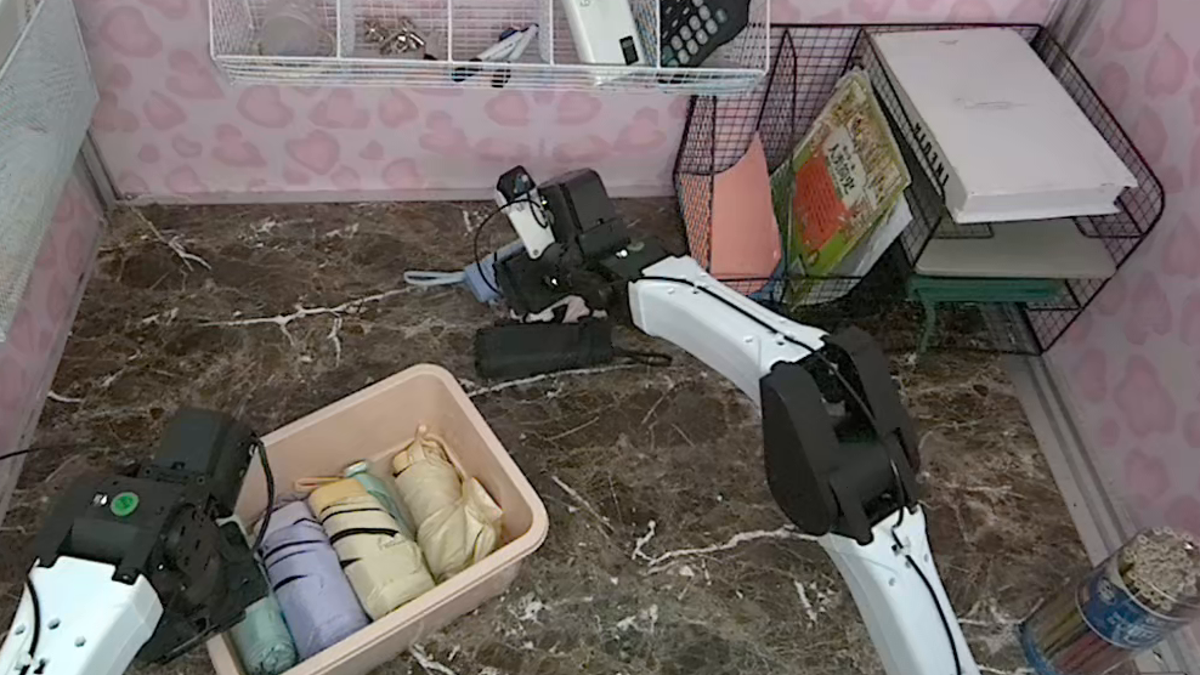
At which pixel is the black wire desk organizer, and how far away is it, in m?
(1014, 285), 0.992 m
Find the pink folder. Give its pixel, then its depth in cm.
(747, 220), 114.2 cm
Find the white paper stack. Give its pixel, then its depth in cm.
(1000, 125), 95.9 cm
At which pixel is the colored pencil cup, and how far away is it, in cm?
(1087, 625), 75.9 cm
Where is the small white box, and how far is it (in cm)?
(605, 24), 94.1 cm
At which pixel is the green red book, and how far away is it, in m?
(843, 182), 1.041 m
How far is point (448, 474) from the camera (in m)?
0.92
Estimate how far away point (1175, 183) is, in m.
0.91
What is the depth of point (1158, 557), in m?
0.71
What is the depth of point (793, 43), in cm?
106.6
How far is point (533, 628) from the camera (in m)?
0.87
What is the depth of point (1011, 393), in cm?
103.7
